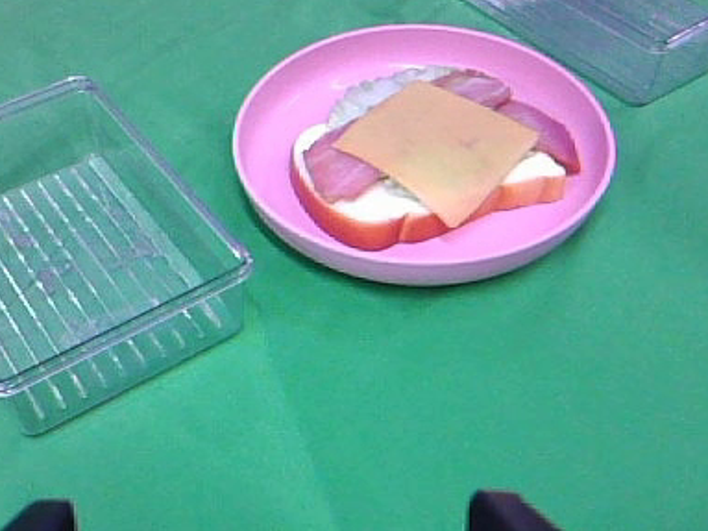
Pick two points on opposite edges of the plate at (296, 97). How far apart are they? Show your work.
True size: about 21.0 cm
Opposite edges: (233, 154), (614, 154)
Size in pixels = 614 - 233 = 381 px
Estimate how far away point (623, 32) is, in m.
0.549
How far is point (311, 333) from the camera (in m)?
0.463
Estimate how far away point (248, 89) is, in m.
0.600
